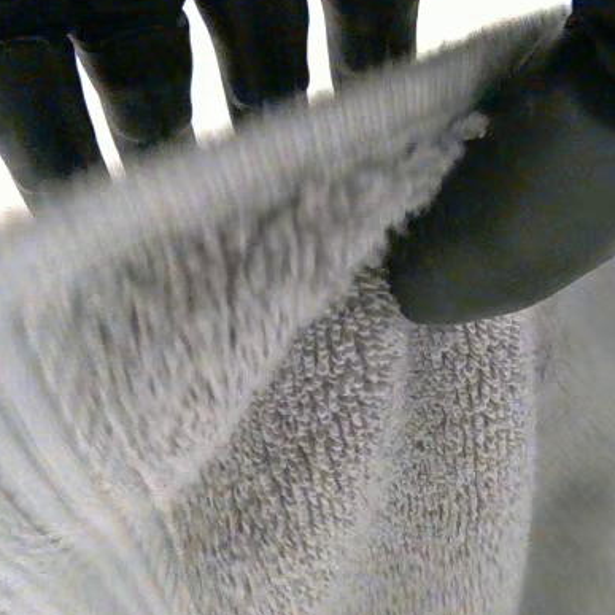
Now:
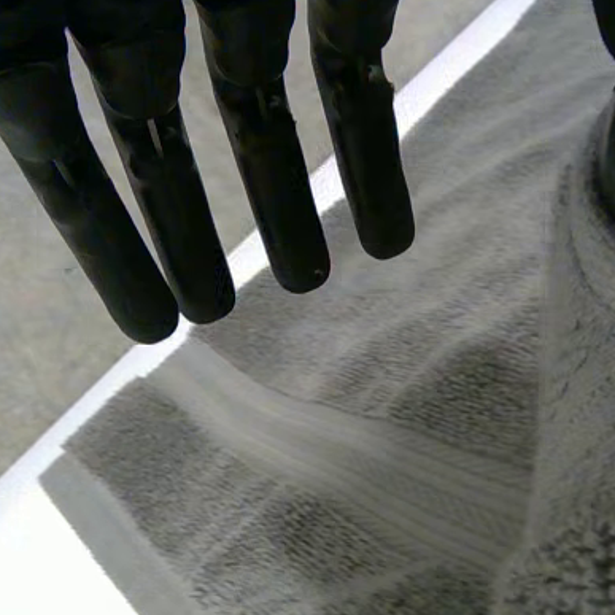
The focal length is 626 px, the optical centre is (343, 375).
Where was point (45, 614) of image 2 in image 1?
out of view
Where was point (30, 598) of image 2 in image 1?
out of view
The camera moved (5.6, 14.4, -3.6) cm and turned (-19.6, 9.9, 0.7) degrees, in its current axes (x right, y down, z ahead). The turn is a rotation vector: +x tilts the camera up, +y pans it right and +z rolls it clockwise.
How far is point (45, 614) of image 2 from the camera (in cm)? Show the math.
In image 1: out of view, so can't triangulate
Estimated depth ≈ 37.4 cm
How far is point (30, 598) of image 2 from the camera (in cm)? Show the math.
In image 1: out of view, so can't triangulate
Estimated depth ≈ 40.1 cm
